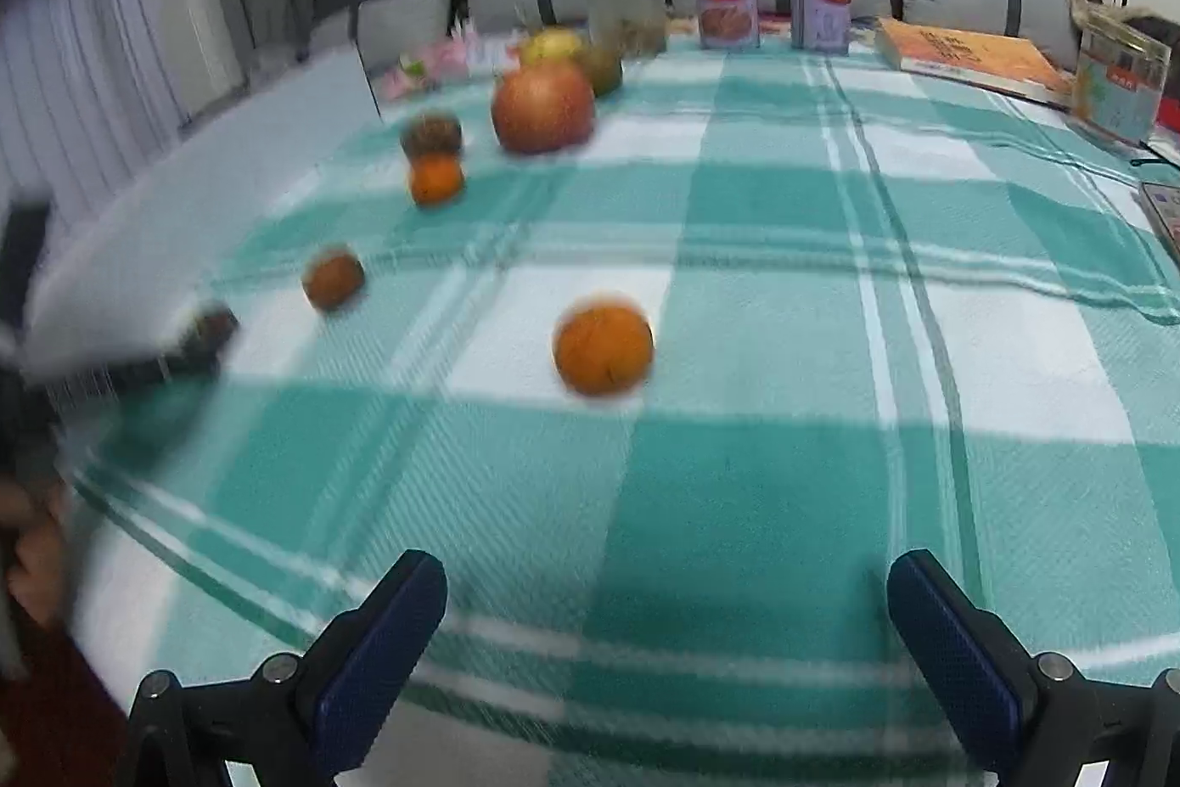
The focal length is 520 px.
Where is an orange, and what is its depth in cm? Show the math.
Location: (602, 342)
Edge pixels: (554, 357), (652, 338)
Apparent size = sqrt((652 - 554)**2 + (357 - 338)**2) = 100 px
Real size ~ 3.1 cm
Depth = focal length * real size / apparent size = 520 * 3.1 / 100 = 16.1 cm
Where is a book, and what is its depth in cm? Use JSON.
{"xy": [1012, 66], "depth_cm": 37.7}
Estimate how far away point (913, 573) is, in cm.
9.9
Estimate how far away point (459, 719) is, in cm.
10.5
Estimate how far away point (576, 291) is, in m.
0.205
